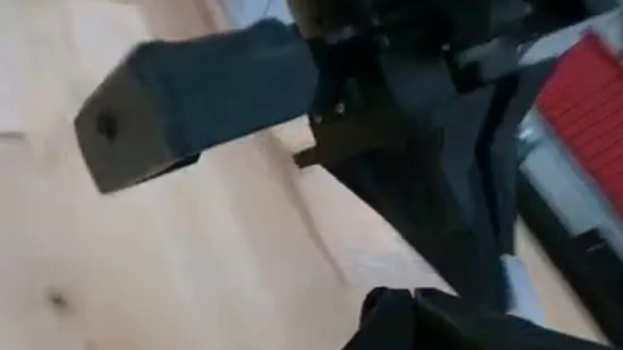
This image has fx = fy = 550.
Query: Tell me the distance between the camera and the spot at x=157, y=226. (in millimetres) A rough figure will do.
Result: 281 mm
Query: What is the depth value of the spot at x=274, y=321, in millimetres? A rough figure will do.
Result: 270 mm
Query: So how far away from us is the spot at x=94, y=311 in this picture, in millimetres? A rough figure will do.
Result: 240 mm
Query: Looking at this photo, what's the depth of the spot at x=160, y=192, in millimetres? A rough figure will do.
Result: 296 mm
